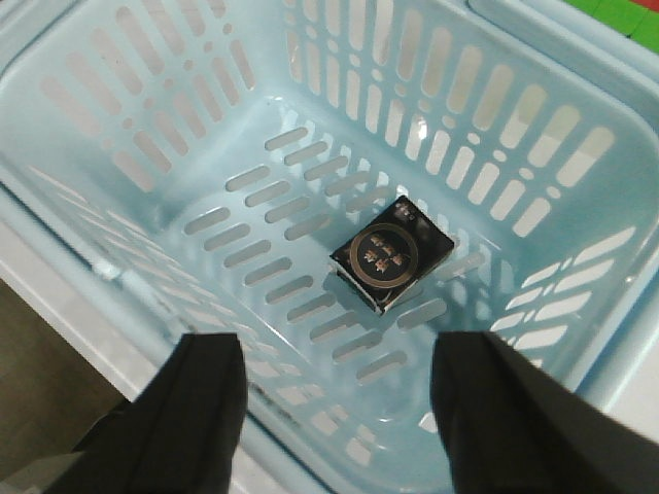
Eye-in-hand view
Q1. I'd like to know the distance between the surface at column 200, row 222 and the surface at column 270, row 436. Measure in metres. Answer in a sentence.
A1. The surface at column 200, row 222 and the surface at column 270, row 436 are 0.248 m apart.

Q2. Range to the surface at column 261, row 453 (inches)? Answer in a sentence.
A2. From where the picture was taken, the surface at column 261, row 453 is about 7.1 in away.

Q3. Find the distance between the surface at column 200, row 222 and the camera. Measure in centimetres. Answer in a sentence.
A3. The distance from the camera to the surface at column 200, row 222 is 40.2 cm.

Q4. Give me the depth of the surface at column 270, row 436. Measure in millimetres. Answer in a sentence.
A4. Seen from the camera, the surface at column 270, row 436 lies at a depth of 181 mm.

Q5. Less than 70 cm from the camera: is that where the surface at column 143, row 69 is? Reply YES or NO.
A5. YES

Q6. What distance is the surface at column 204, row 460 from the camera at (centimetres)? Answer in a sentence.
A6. Along the camera's viewing axis, the surface at column 204, row 460 is 7.6 cm out.

